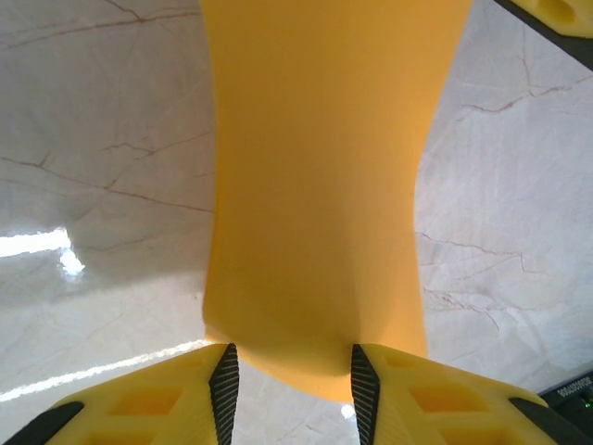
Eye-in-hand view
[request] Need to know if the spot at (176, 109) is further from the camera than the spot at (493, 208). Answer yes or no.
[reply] no
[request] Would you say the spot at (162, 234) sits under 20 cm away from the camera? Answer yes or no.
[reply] yes
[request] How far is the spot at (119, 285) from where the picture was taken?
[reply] 10.4 cm
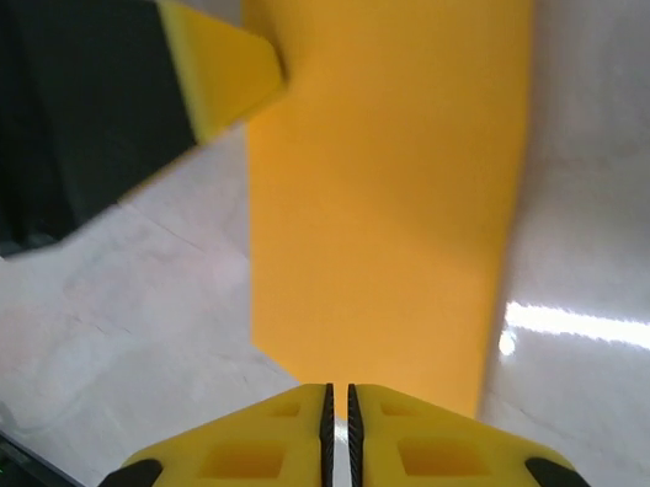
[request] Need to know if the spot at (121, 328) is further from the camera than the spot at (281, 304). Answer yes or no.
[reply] yes
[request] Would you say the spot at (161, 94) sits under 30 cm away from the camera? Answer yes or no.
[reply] yes
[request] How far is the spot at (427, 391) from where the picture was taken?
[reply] 15.6 cm
